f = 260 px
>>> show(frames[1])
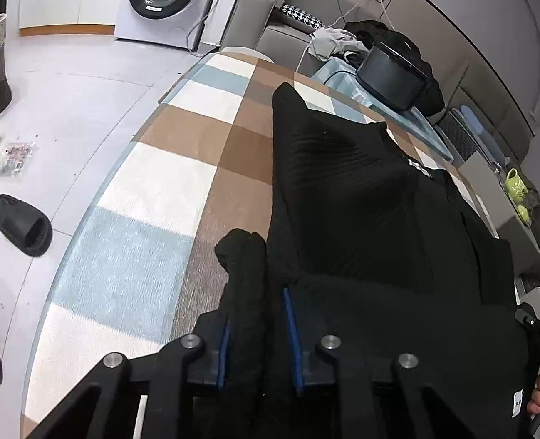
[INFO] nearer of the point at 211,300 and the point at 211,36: the point at 211,300
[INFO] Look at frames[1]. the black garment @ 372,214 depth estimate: 0.227 meters
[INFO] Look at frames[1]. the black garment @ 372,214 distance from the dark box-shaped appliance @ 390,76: 0.948 meters
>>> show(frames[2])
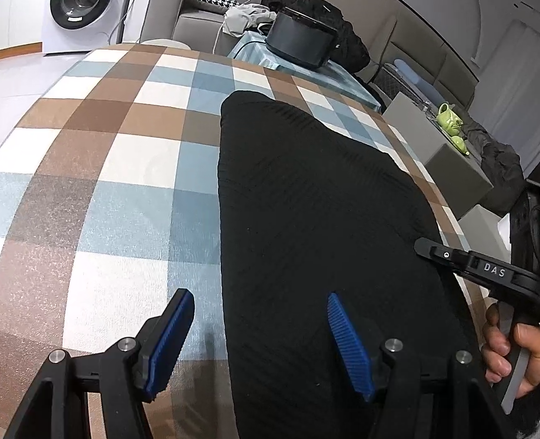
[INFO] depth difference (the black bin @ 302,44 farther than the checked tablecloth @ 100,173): 0.715 meters
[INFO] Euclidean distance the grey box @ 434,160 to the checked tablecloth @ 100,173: 0.930 meters
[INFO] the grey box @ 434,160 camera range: 0.744 meters
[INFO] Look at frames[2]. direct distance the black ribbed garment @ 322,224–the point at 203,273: 0.092 meters
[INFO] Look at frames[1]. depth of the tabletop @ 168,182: 0.175 meters
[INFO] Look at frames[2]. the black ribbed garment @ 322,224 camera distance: 0.181 meters
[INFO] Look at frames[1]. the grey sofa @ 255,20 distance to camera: 1.129 meters
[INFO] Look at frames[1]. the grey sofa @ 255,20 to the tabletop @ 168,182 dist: 1.464 meters
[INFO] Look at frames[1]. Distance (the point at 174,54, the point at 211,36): 0.299 meters
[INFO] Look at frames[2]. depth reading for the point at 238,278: 0.132 meters
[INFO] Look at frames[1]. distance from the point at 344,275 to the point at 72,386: 0.185 meters
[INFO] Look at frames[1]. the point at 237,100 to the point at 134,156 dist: 0.153 meters
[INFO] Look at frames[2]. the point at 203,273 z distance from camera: 0.177 meters
